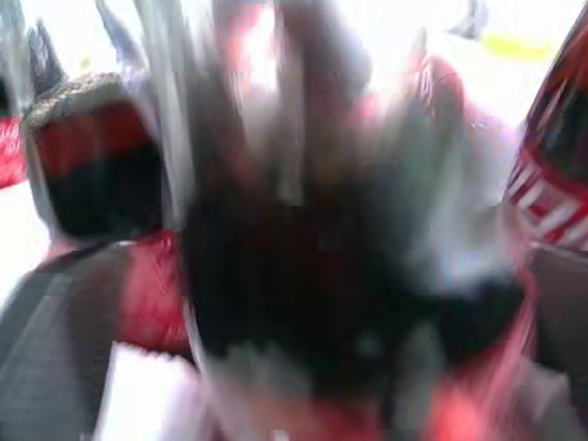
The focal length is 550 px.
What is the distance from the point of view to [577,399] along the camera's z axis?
81 mm

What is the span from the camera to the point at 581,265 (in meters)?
0.081

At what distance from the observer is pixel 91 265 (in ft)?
0.262

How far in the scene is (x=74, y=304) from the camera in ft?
0.235
